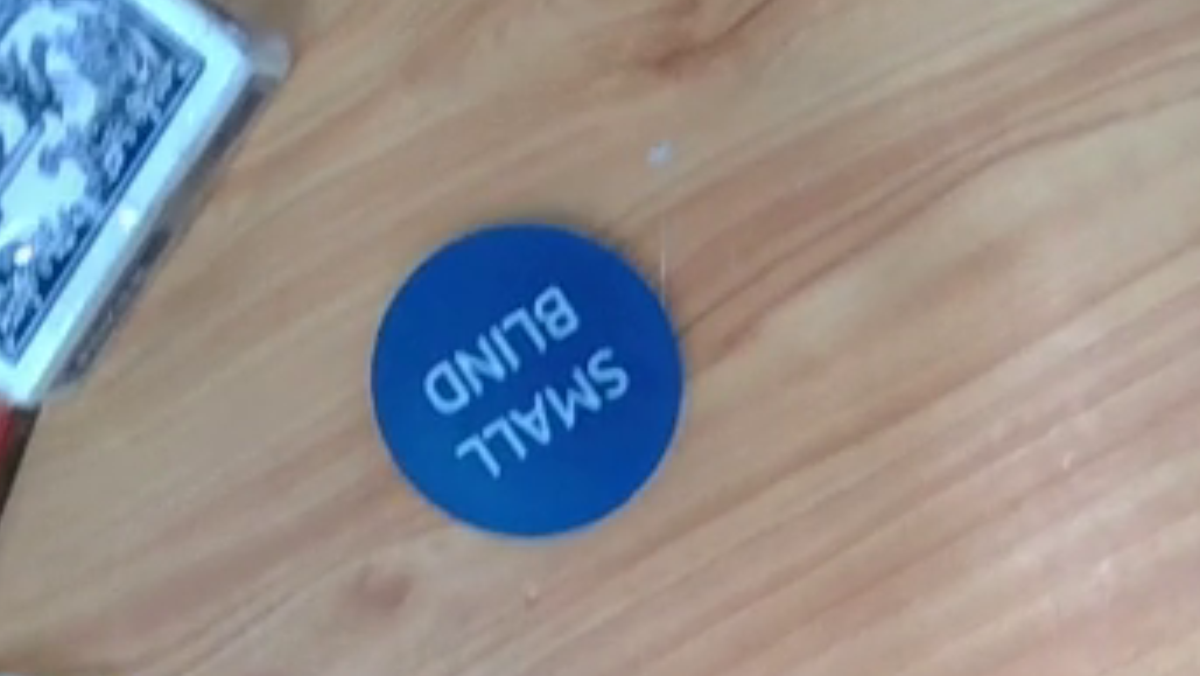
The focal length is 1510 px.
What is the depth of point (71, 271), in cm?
22.3
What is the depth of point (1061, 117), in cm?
22.1
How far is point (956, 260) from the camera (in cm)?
22.7
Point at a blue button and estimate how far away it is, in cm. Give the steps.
Position in the image: (523, 348)
Opposite edges: (526, 225), (526, 534)
Apparent size = 534 - 225 = 309 px
Physical size ≈ 4.8 cm
Distance = focal length × physical size / apparent size = 1510 × 4.8 / 309 = 23.5 cm
